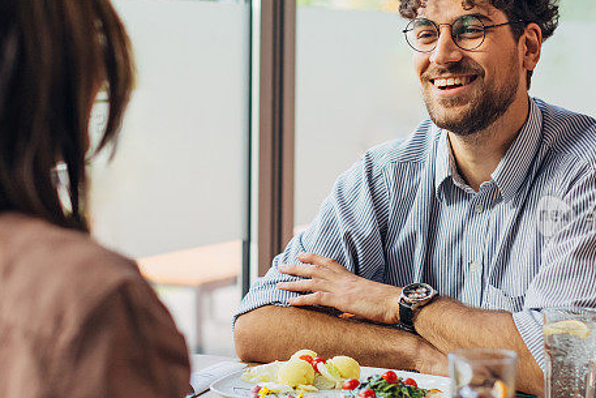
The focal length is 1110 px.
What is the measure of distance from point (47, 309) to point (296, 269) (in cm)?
120

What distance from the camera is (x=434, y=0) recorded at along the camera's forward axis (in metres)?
2.19

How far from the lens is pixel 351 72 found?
3537mm

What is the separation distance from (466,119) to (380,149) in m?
0.24

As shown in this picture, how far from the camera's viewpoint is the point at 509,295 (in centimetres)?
202

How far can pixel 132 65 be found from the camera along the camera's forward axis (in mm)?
1048

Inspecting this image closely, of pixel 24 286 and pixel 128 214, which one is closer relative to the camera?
pixel 24 286

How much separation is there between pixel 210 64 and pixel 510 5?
1.06 m

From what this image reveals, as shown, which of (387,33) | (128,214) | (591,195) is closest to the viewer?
(591,195)

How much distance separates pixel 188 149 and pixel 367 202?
0.89 meters

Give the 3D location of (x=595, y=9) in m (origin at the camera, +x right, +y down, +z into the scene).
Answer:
(1.47, -0.94, 5.52)

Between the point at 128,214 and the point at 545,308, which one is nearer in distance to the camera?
the point at 545,308

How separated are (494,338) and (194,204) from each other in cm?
135

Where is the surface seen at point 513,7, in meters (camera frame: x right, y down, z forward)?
(0.42, -0.38, 2.19)

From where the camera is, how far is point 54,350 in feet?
2.81

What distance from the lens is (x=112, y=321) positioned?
87 cm

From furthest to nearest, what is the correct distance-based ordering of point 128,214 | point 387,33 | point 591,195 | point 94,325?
1. point 387,33
2. point 128,214
3. point 591,195
4. point 94,325

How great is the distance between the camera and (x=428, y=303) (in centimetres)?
190

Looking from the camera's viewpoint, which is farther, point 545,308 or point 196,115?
point 196,115

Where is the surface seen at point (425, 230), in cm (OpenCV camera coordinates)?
(25, 6, 214)

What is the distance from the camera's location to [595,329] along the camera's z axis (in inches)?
58.1

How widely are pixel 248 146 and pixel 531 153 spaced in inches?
48.8

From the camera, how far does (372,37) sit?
3640 mm
